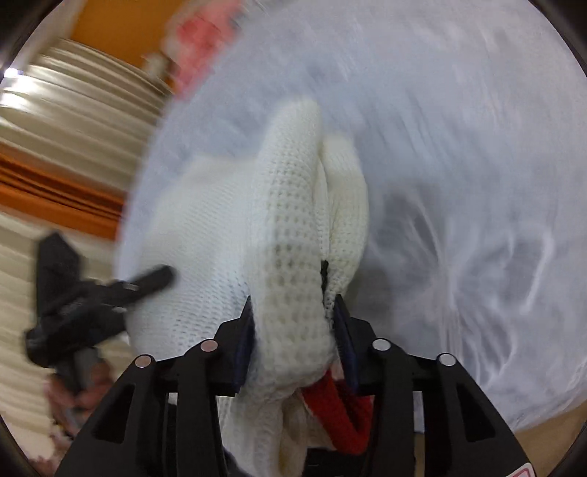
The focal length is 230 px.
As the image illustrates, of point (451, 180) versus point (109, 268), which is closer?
point (451, 180)

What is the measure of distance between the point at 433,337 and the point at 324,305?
0.249ft

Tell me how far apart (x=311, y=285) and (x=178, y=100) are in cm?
116.8

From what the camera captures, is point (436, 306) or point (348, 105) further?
point (348, 105)

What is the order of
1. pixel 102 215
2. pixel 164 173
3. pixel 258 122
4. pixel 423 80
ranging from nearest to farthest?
1. pixel 423 80
2. pixel 258 122
3. pixel 164 173
4. pixel 102 215

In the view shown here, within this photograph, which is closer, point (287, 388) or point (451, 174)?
point (287, 388)

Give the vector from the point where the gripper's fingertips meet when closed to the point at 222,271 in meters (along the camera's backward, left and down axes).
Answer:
(-0.006, 0.046, -0.021)

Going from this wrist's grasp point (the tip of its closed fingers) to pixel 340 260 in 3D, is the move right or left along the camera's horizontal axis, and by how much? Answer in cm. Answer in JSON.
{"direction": "right", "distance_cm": 2.1}

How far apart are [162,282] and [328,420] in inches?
5.69

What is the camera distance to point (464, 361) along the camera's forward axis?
9.4 centimetres

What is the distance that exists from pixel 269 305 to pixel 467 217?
0.130 meters

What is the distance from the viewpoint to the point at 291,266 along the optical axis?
0.094 meters

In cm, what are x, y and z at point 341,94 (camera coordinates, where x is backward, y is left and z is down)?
(-20.4, -5.1, -16.6)

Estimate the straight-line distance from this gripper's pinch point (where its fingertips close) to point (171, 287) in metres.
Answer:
0.094

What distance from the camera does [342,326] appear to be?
0.293 ft

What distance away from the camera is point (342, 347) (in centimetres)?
8.4

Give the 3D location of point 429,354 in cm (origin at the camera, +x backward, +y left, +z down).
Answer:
(-11.0, -8.2, 6.6)

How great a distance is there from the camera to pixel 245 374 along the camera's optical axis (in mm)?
75

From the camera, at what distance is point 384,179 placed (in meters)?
0.157

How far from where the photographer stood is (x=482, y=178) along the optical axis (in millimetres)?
109

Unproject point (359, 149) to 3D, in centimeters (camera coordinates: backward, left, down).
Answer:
(-17.6, -5.5, -8.3)

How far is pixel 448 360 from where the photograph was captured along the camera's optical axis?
6.0 centimetres

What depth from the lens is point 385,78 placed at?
0.172 metres

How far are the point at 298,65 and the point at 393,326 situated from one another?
368mm

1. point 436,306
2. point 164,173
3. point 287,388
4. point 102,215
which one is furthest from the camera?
point 102,215

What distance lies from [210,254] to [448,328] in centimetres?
15.9

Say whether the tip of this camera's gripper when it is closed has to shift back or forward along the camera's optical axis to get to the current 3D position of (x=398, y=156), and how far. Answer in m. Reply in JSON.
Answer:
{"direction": "forward", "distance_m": 0.024}
